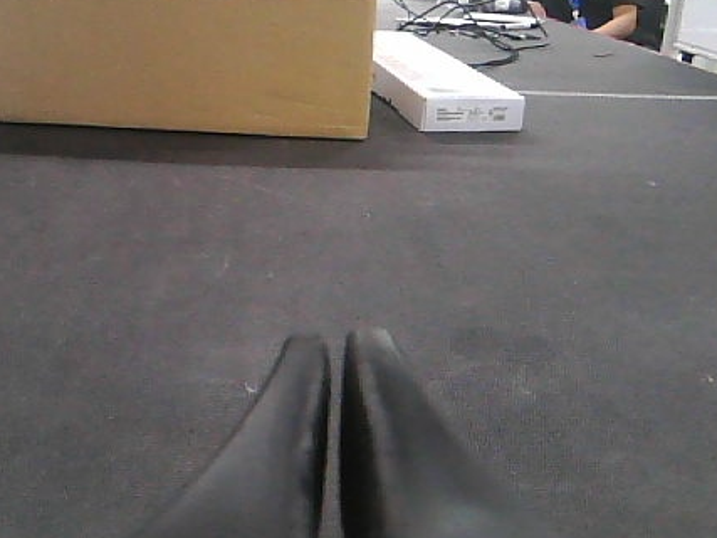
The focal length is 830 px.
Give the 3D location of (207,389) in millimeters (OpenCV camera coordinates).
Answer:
(-84, 66, 472)

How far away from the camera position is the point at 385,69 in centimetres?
118.7

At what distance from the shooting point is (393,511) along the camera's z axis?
78mm

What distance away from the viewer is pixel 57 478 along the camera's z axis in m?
0.396

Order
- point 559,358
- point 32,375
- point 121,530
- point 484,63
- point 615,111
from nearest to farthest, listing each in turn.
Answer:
point 121,530
point 32,375
point 559,358
point 615,111
point 484,63

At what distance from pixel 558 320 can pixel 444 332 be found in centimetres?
8.5

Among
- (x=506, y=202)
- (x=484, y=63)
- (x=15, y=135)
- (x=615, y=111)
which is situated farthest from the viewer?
(x=484, y=63)

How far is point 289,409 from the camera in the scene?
96mm

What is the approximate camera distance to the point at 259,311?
563 mm

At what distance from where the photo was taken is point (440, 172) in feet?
2.903

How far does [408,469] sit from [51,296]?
52.5cm

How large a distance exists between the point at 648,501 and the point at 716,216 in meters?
0.480

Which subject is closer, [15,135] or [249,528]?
[249,528]

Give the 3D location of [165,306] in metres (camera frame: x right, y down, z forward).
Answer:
(-0.129, 0.025, 0.562)

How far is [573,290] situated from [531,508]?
0.259m

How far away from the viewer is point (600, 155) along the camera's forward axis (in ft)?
3.265

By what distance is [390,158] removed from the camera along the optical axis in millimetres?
922

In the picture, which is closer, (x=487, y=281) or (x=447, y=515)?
(x=447, y=515)

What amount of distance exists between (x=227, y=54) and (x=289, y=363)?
34.27 inches

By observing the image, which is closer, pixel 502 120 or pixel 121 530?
pixel 121 530

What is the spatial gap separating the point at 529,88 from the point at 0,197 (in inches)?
36.09

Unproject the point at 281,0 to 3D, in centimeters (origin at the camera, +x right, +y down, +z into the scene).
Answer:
(-8.6, -29.9, 90.4)

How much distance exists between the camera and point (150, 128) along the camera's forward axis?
0.961m
